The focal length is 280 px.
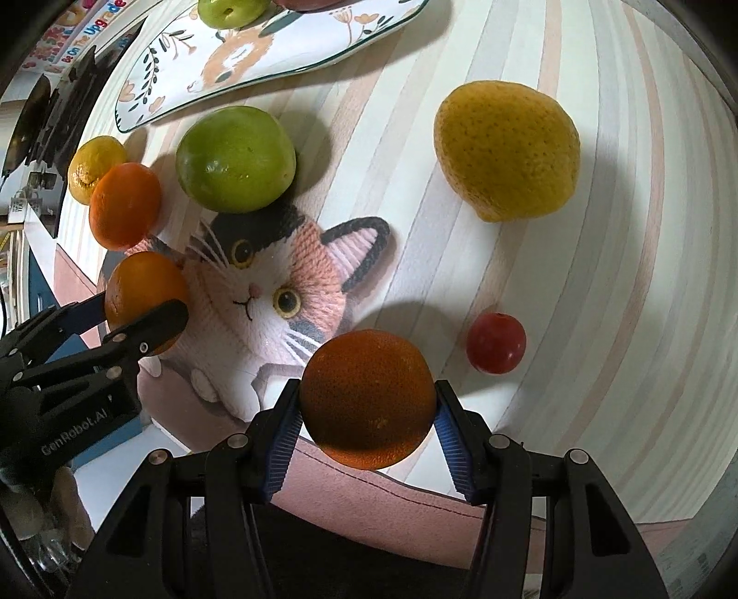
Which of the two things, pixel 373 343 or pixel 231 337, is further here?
pixel 231 337

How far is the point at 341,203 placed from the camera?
0.421ft

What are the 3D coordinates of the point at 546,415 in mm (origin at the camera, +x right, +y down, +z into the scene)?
(94, 53, 120)

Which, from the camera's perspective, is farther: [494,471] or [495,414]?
[495,414]

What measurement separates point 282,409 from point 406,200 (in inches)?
3.96

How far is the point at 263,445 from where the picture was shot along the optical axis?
70mm

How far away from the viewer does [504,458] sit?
0.203ft

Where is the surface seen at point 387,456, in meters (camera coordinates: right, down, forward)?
(0.007, 0.049, 0.088)

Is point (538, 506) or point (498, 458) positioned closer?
point (498, 458)

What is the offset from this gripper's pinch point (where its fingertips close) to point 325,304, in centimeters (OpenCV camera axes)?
(-2.1, -4.1, 0.8)

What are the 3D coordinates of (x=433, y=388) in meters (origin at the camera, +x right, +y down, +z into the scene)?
(0.024, 0.026, 0.097)

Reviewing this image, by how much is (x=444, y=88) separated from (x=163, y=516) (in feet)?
0.633

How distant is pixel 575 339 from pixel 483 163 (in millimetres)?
98

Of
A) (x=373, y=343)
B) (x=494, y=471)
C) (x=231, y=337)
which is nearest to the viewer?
(x=494, y=471)

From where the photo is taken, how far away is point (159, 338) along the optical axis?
0.112 meters

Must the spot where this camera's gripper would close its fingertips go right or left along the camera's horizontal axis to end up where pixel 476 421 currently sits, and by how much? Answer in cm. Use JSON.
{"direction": "right", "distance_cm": 3.4}

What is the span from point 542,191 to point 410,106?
8.5 cm

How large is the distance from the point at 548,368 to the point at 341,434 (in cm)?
10.2

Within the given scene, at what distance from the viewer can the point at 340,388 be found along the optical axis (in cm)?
8.9

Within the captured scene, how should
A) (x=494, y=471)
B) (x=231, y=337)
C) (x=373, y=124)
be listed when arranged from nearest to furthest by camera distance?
(x=494, y=471) < (x=373, y=124) < (x=231, y=337)

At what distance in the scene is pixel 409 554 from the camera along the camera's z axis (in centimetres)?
15.4

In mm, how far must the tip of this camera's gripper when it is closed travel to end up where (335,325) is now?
36

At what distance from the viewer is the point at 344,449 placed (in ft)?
0.291

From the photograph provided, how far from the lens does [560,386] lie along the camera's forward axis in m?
0.117

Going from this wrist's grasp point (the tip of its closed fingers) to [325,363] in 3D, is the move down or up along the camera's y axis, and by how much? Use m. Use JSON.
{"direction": "up", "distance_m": 0.019}

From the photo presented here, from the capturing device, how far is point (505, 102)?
0.196 ft
